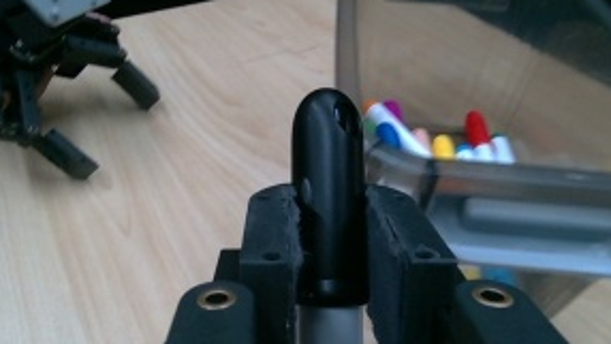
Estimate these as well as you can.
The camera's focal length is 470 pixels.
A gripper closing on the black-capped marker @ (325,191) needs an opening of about 1.5 cm.
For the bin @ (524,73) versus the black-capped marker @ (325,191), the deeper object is the bin.
